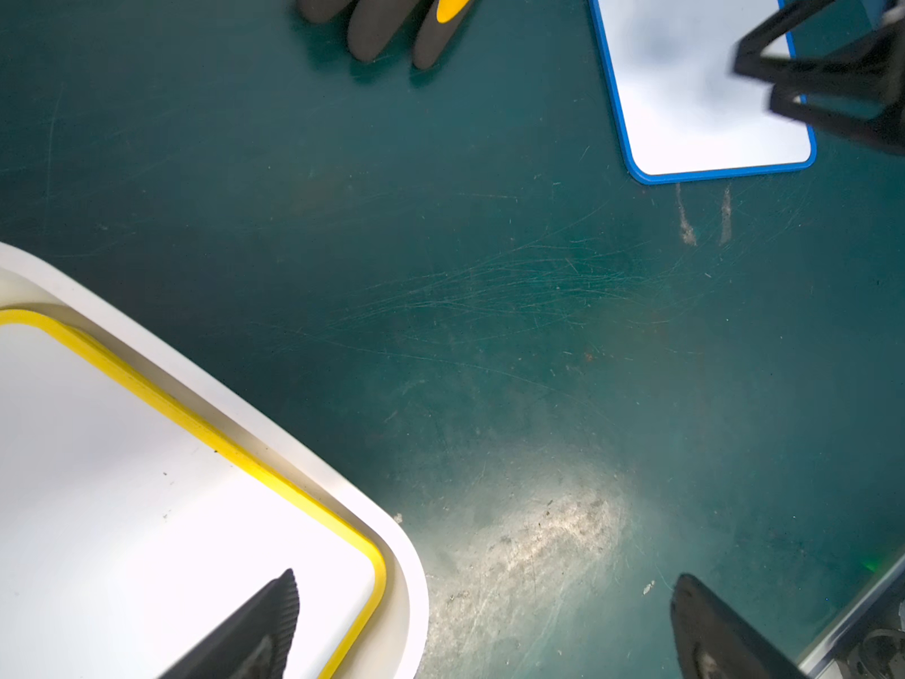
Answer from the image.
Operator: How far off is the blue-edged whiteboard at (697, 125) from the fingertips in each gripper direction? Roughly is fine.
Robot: right by 179 mm; up by 105 mm; forward by 300 mm
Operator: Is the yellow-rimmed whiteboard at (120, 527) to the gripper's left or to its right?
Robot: left
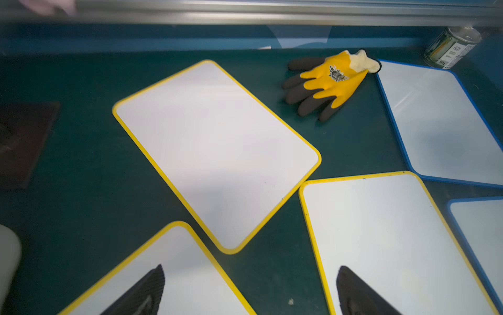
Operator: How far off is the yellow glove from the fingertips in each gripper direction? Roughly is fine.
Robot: right by 159 mm; up by 72 mm; forward by 300 mm
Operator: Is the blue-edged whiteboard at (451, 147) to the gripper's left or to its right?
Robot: right
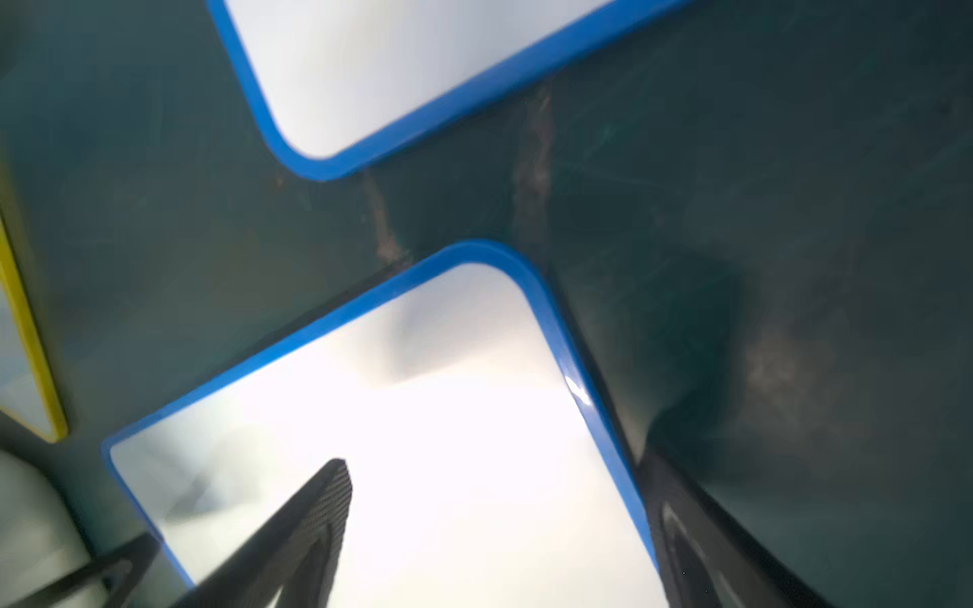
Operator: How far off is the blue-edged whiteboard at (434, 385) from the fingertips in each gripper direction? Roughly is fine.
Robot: left by 18 mm; up by 9 mm; forward by 27 mm
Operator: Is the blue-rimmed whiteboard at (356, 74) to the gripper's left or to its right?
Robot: left
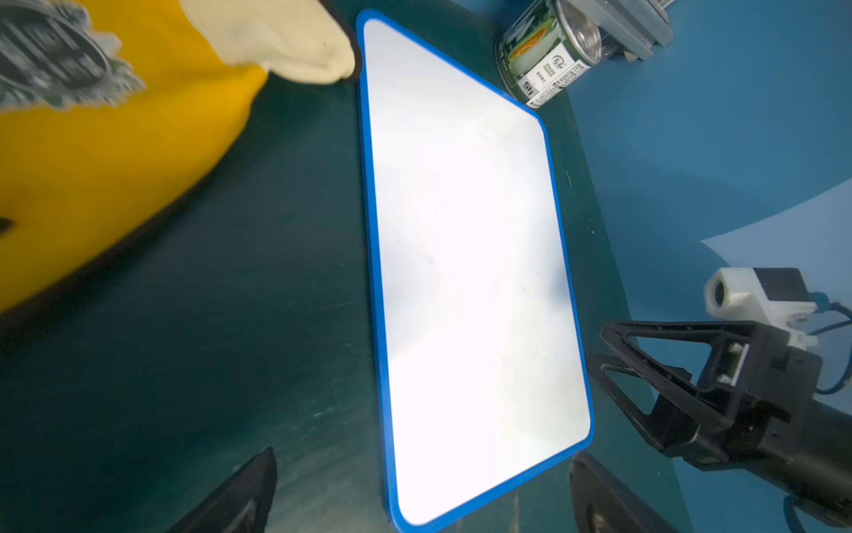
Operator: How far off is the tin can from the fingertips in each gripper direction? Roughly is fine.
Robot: right by 107 mm; up by 137 mm; forward by 243 mm
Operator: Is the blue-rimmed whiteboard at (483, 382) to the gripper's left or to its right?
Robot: right
